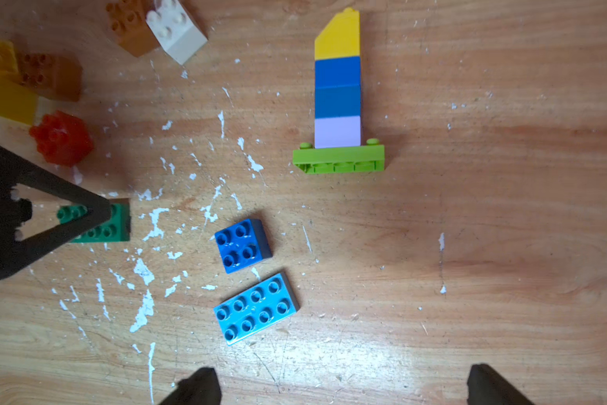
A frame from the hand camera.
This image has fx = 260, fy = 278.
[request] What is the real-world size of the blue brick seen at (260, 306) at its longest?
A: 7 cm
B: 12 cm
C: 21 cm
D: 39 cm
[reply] A
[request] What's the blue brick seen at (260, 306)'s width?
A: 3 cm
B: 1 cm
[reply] A
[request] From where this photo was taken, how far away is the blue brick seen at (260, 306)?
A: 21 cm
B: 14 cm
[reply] A
